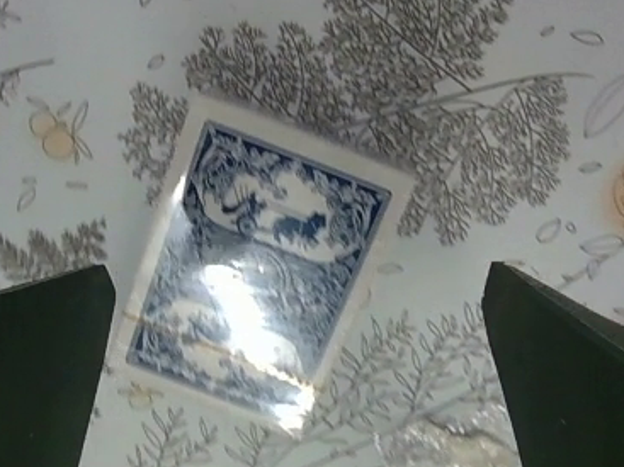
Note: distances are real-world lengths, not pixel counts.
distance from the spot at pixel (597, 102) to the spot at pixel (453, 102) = 0.041 m
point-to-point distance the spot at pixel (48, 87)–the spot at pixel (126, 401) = 0.108 m
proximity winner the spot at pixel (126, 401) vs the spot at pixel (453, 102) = the spot at pixel (453, 102)
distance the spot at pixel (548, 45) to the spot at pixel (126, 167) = 0.130 m
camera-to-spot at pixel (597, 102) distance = 0.189 m
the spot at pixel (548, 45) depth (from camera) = 0.185 m
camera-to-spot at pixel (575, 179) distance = 0.196 m
